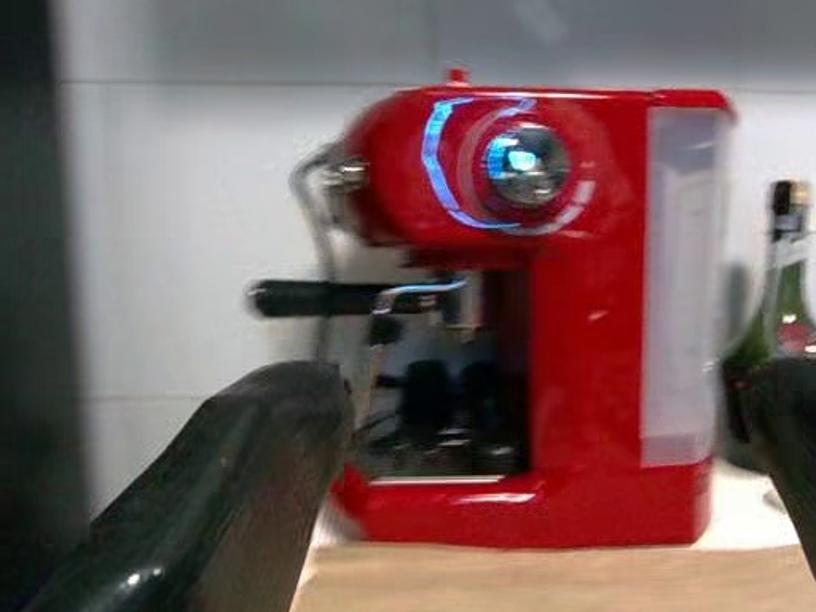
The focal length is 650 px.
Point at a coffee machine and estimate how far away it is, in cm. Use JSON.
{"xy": [555, 211], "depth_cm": 37.6}
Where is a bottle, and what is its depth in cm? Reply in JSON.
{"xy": [781, 329], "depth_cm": 51.7}
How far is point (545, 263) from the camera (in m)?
0.39
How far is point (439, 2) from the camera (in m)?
0.57
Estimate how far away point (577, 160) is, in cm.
37.5
